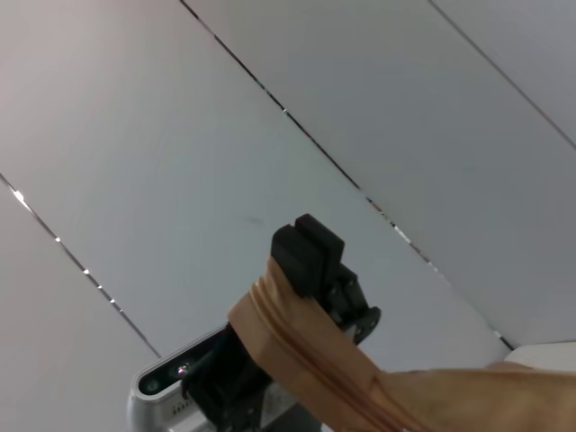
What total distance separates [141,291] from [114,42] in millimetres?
400

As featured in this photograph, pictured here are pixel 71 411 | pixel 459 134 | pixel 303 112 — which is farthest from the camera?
pixel 303 112

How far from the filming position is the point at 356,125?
0.777m

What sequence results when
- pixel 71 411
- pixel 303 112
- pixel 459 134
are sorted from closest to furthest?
pixel 459 134, pixel 71 411, pixel 303 112

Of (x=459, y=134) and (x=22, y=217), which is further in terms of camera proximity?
(x=22, y=217)

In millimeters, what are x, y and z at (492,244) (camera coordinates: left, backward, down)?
(-261, -723, 36)

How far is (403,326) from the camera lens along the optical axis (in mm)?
845

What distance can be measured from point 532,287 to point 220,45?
1.975 feet

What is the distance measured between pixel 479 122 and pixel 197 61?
485mm

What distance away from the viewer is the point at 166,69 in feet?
2.885

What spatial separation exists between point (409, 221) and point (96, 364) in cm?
49.7

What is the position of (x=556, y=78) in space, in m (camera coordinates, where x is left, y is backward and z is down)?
(-0.235, -0.492, -0.124)

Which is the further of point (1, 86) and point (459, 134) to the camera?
point (1, 86)

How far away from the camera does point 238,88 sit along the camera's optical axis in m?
0.890

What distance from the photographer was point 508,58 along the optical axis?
1.712ft

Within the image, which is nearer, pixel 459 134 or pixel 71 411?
pixel 459 134

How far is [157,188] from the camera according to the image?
2.729ft

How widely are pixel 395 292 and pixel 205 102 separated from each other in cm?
42.8

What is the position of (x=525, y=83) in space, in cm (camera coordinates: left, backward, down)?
(-22.0, -52.4, -12.8)

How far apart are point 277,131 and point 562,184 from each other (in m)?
0.451

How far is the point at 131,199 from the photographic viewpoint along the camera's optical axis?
2.698ft

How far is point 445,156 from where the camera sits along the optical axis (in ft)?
2.230

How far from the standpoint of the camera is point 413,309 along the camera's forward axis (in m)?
0.853
